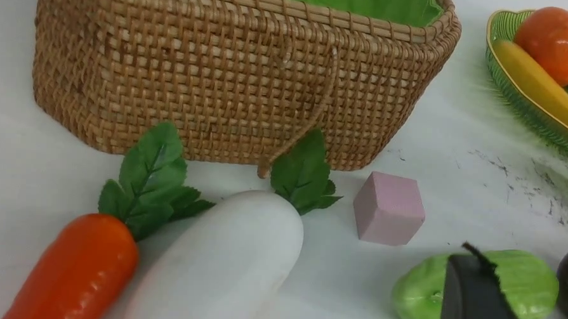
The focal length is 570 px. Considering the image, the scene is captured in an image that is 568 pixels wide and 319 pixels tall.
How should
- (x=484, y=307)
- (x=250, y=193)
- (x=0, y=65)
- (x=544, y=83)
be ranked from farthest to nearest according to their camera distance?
(x=544, y=83) > (x=0, y=65) > (x=250, y=193) > (x=484, y=307)

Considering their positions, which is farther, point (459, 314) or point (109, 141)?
point (109, 141)

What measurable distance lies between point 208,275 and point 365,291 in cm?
12.4

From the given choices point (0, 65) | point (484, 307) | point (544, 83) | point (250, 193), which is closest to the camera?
point (484, 307)

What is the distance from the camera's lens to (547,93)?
0.527 metres

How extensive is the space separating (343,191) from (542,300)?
149mm

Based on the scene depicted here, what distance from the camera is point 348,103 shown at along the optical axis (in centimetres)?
36.7

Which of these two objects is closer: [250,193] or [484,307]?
[484,307]

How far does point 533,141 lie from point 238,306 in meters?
0.379

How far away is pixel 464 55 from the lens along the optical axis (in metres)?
0.614

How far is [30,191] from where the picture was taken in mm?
330

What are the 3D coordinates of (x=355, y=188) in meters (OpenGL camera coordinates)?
(0.053, -0.021, -0.423)

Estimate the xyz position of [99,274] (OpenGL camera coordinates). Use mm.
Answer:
(-86, -53, -273)

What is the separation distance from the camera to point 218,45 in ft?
1.038

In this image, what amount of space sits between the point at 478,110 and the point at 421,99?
2.51 inches

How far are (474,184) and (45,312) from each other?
0.338 metres

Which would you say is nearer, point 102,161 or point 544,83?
point 102,161

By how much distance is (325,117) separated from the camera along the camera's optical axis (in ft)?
1.222

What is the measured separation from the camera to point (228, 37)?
1.030ft

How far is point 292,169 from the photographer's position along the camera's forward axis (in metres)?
0.360

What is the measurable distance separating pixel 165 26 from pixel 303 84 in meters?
0.090

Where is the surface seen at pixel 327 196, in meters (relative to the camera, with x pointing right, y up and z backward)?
(0.028, -0.024, -0.371)

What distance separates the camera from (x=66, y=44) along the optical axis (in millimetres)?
331
